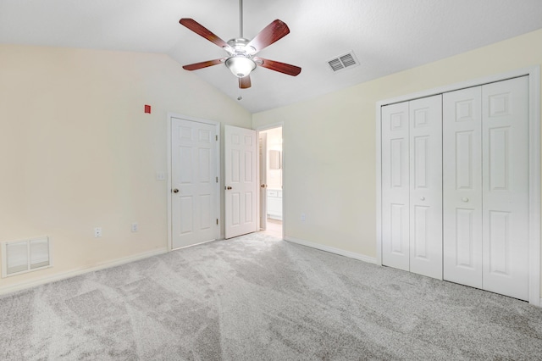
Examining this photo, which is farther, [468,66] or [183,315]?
[468,66]

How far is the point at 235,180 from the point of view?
14.0 ft

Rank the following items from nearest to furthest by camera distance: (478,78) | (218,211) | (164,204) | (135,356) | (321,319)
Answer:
(135,356) < (321,319) < (478,78) < (164,204) < (218,211)

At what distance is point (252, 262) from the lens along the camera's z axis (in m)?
3.08

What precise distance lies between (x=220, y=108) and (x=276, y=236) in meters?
2.53

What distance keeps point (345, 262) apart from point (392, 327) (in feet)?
4.35

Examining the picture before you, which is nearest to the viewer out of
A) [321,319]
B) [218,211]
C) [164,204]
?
[321,319]

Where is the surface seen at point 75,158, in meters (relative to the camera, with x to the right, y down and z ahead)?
(-2.28, -0.25, 2.72)

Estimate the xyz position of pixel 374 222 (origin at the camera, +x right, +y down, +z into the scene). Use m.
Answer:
(1.35, 0.55, 3.04)

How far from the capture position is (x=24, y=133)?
2414 mm

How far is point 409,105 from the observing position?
9.01 ft

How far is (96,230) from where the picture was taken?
9.47 ft

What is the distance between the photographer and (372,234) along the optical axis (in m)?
3.06

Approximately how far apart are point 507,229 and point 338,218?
5.71ft

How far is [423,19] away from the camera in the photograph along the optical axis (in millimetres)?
2117

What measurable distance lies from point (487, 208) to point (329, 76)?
91.1 inches

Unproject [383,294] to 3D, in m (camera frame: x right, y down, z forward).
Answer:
(1.08, 1.10, 2.24)

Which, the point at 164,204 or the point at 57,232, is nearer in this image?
the point at 57,232

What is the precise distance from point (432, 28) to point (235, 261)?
3333 mm

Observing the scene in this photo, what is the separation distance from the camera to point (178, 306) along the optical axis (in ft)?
6.74

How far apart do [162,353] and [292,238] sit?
108 inches

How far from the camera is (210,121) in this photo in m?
3.98

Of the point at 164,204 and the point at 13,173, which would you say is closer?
the point at 13,173
